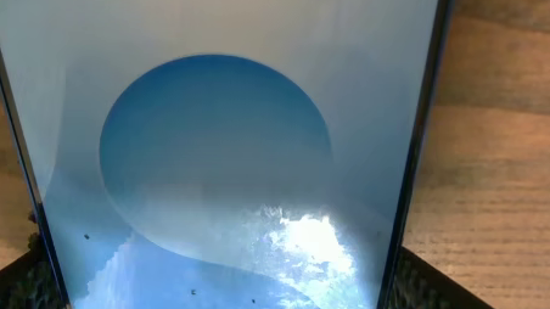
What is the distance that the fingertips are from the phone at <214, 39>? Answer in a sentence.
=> Measured at the fingertips, my distance to the phone at <214, 39> is 5.6 cm.
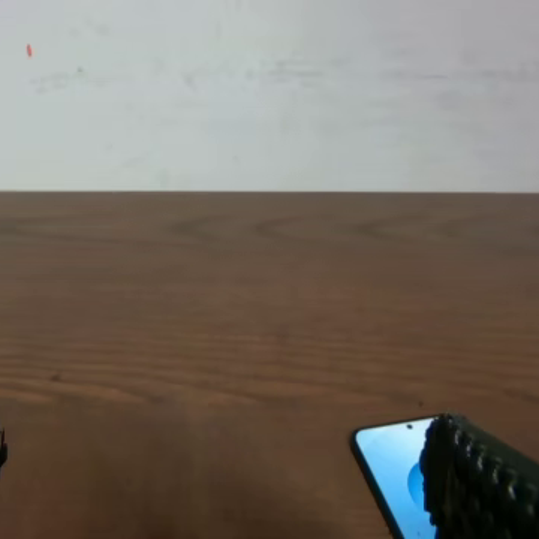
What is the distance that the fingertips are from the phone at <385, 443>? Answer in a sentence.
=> Measured at the fingertips, my distance to the phone at <385, 443> is 22.4 cm.
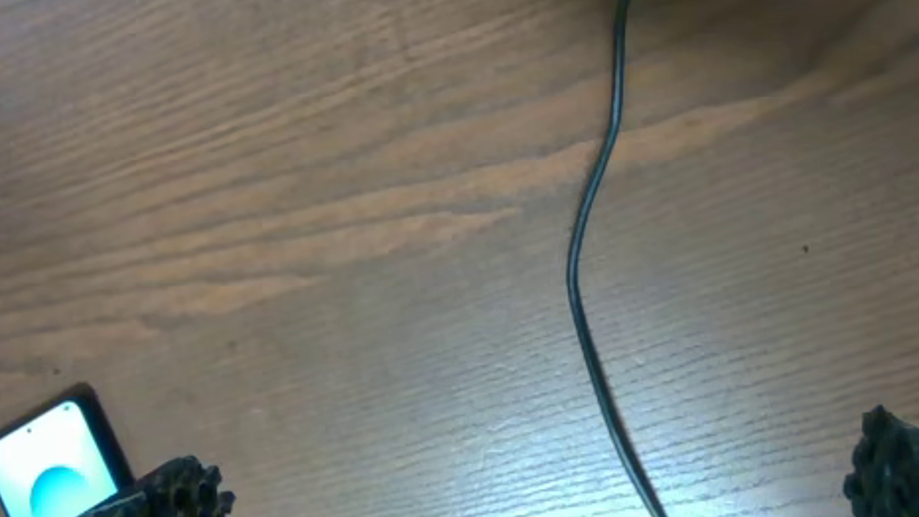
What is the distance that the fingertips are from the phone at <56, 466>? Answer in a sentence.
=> Measured at the fingertips, my distance to the phone at <56, 466> is 34.8 cm.
